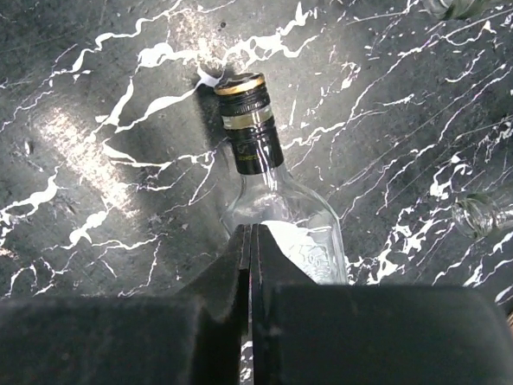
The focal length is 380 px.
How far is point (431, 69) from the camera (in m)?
0.285
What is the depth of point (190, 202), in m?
0.260
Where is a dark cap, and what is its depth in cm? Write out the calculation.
Position in the image: (241, 93)
Opposite edges: (219, 99), (265, 88)
Size in pixels = sqrt((265 - 219)**2 + (99 - 88)**2) = 47 px
Actual size ~ 2.6 cm
Distance = focal length * actual size / size in pixels = 380 * 2.6 / 47 = 21.0 cm
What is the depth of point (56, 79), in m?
0.210
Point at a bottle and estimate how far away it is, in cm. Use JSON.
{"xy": [278, 202], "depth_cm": 22.2}
